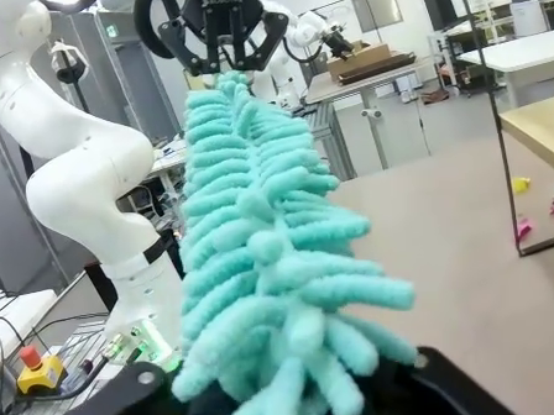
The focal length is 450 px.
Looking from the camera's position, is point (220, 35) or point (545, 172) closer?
point (220, 35)

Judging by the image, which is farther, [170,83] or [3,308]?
[170,83]

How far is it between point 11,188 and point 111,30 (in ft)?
9.16

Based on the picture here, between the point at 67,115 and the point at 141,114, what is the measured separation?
5170 millimetres

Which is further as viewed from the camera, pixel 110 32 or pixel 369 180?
pixel 110 32

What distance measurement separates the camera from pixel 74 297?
10.770ft

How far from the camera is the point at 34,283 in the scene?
3496 millimetres

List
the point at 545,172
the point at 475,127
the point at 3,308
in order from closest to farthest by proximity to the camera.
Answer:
the point at 545,172 < the point at 3,308 < the point at 475,127

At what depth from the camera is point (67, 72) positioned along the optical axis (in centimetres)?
216.8

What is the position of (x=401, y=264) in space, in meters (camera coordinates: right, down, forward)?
(0.151, 0.070, 0.523)

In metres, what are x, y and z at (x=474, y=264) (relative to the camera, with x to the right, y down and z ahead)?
(0.221, 0.066, 0.463)

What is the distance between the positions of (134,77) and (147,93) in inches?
12.31

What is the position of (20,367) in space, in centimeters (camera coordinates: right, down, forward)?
(-51.9, 33.4, 76.4)

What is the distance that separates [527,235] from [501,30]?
4840 mm

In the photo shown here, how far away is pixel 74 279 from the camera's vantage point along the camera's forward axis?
3608 millimetres

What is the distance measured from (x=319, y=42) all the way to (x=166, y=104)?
14.354ft

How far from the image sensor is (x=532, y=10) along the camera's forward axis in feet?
12.37

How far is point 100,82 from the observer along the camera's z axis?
497.0 centimetres

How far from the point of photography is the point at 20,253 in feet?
11.12

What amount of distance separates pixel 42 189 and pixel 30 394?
439mm

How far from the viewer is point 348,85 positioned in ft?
6.41

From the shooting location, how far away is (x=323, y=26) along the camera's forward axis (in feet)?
6.80

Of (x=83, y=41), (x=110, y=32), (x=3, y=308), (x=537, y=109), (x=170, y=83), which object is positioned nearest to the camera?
(x=537, y=109)
